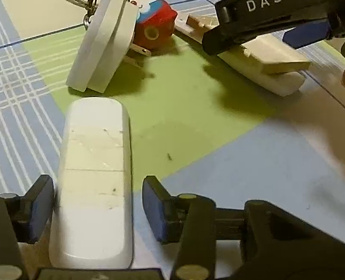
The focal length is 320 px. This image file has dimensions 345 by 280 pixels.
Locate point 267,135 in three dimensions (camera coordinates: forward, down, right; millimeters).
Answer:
(231, -2, 71)

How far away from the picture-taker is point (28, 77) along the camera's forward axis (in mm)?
223

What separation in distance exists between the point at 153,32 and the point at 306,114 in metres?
0.145

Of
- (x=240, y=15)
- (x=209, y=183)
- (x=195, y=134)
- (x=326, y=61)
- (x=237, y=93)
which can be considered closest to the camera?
(x=240, y=15)

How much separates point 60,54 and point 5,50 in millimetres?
50

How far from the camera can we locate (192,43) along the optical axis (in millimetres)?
290

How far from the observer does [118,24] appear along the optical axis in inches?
7.40

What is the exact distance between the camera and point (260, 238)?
0.080m

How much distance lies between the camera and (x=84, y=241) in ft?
0.429

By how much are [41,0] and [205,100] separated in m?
0.210

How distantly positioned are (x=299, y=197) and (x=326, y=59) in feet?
0.641

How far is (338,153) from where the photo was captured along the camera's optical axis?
0.233 meters

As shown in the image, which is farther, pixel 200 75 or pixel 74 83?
pixel 200 75

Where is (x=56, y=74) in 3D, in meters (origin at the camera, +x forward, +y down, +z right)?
(0.232, -0.051, -0.089)

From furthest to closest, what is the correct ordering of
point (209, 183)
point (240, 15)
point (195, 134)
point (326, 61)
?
point (326, 61)
point (195, 134)
point (209, 183)
point (240, 15)

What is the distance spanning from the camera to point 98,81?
20.8 cm

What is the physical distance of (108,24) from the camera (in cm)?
18.4

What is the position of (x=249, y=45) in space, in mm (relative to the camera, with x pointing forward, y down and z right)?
(253, -76, 67)

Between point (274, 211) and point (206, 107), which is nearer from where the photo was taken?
point (274, 211)

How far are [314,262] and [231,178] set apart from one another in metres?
0.133

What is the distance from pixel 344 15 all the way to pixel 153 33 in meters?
0.149

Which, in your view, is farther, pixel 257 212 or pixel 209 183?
pixel 209 183

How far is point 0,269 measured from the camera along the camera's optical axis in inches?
2.30
